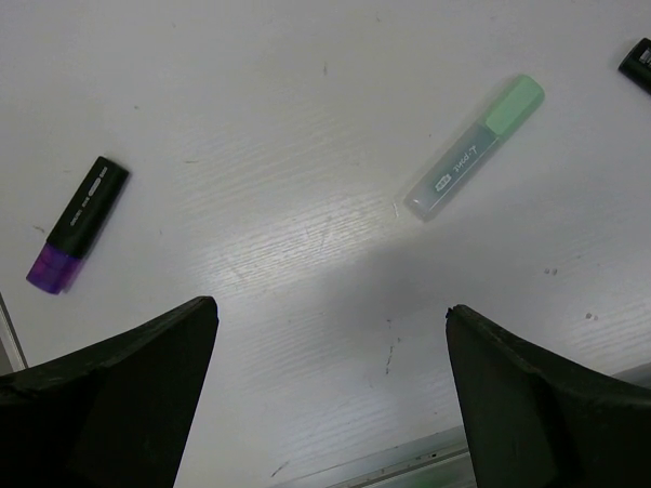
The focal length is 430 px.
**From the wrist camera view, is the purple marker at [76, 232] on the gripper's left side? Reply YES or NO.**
YES.

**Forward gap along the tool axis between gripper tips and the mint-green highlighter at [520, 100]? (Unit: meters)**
0.178 meters.

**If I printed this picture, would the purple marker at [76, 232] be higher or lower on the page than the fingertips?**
Higher.

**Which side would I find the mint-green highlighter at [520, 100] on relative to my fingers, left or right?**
Right.

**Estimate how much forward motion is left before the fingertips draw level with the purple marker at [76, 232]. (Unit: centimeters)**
12.4 centimeters.

